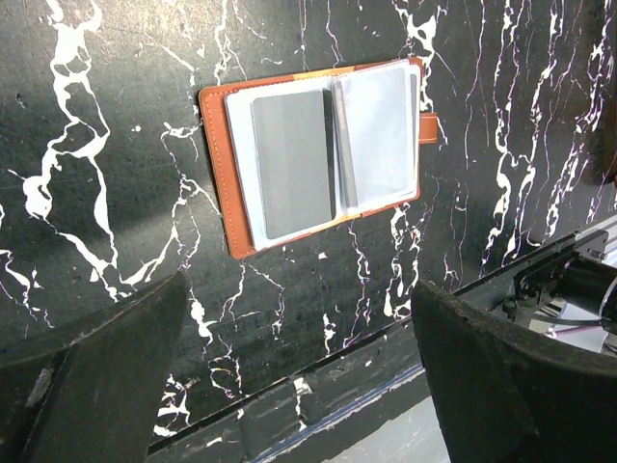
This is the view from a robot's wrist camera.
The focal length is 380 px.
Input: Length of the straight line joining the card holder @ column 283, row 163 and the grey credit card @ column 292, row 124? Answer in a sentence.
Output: The straight-line distance between the card holder @ column 283, row 163 and the grey credit card @ column 292, row 124 is 2.3 cm.
